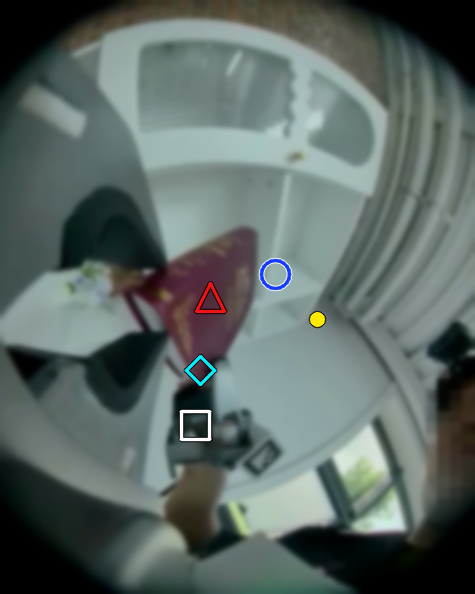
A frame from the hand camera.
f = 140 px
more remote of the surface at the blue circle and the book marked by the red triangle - The surface at the blue circle.
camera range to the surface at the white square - 17cm.
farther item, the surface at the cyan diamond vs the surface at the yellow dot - The surface at the yellow dot.
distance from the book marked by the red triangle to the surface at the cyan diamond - 8cm.
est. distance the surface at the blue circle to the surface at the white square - 58cm.
